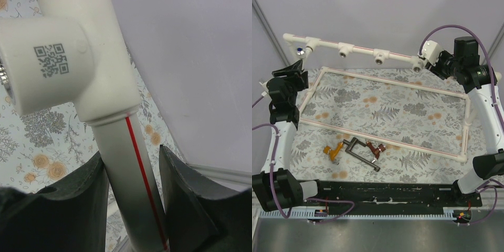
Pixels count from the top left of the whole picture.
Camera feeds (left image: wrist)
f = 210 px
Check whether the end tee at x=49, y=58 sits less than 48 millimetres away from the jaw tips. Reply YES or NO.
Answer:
NO
